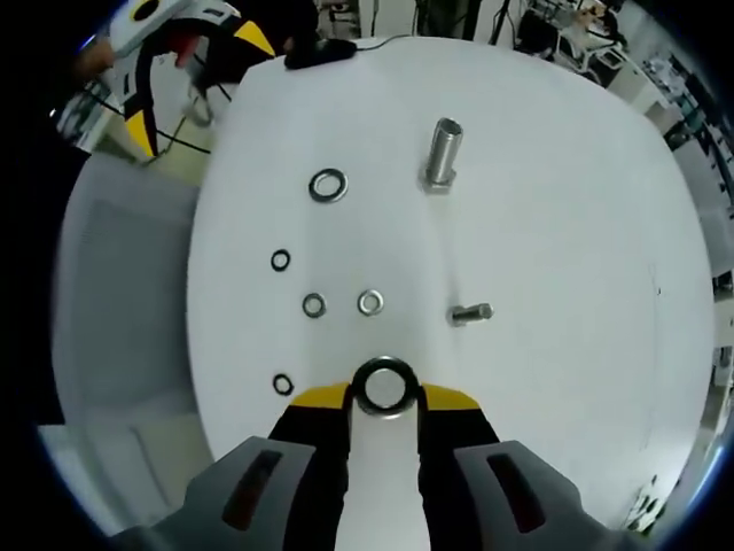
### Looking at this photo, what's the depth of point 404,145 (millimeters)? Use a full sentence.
Point 404,145 appears at a camera distance of 204 mm.

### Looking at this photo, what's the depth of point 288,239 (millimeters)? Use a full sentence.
Point 288,239 appears at a camera distance of 194 mm.

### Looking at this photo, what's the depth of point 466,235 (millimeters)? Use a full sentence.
Point 466,235 appears at a camera distance of 185 mm.

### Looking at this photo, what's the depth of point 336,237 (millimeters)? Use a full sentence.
Point 336,237 appears at a camera distance of 191 mm.

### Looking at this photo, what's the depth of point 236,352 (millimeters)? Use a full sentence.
Point 236,352 appears at a camera distance of 180 mm.

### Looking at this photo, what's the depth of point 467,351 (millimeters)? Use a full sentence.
Point 467,351 appears at a camera distance of 169 mm.

